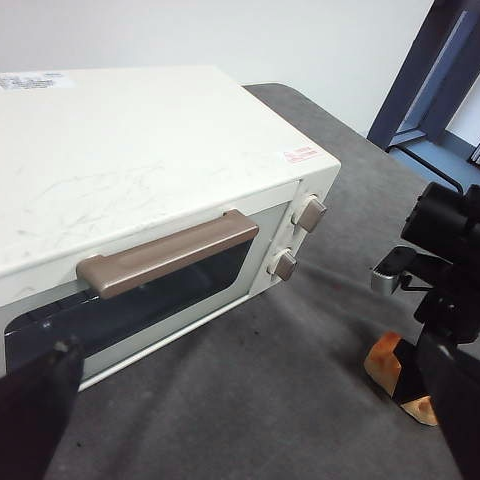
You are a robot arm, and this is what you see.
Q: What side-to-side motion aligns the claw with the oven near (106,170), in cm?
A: 10.5 cm left
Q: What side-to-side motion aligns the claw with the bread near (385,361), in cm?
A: 14.6 cm right
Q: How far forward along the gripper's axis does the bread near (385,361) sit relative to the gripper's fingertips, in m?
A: approx. 0.320 m
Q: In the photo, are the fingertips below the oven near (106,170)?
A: yes
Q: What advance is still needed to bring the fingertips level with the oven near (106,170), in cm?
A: approx. 21.5 cm
